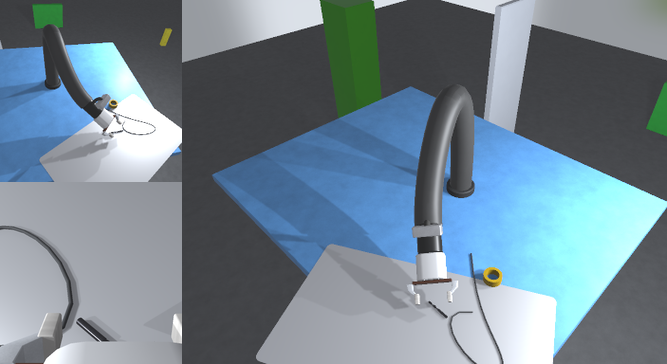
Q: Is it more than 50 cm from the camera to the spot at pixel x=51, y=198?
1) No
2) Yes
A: 1
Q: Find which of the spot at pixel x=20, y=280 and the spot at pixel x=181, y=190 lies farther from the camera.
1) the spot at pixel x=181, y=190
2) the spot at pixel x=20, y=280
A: 1
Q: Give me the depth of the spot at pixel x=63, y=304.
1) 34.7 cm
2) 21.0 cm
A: 2
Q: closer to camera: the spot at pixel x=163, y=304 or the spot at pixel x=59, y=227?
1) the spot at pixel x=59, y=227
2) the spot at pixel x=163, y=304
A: 2
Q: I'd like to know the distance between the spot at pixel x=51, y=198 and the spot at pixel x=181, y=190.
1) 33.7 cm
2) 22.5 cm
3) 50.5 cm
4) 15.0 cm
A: 4
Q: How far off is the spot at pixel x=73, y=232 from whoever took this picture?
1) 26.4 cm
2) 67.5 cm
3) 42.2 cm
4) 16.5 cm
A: 1
